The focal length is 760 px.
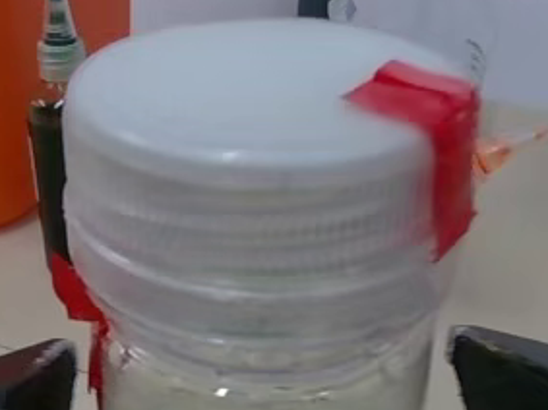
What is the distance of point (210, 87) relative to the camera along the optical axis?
0.070 meters

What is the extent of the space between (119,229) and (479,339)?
0.052m

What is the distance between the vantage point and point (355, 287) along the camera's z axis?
6.3 cm

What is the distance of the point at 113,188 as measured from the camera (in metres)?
0.064

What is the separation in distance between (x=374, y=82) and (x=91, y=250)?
0.030 meters

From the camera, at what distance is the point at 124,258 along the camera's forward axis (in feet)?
0.219

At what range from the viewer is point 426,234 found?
66 mm

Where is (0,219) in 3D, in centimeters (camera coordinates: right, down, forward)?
(-15.1, 0.7, 41.0)

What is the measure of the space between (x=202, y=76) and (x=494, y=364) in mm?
49

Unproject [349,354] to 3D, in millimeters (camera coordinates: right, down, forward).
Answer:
(6, 13, 64)

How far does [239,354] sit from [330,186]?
18 millimetres

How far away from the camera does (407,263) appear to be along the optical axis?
65 mm

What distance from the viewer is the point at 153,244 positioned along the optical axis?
64mm

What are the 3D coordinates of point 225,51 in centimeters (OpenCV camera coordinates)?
(-0.5, -1.6, 8.0)

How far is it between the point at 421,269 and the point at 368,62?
0.023 m

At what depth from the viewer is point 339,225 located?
62 millimetres

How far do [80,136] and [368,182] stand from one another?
0.98 inches

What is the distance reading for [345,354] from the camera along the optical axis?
0.210 ft
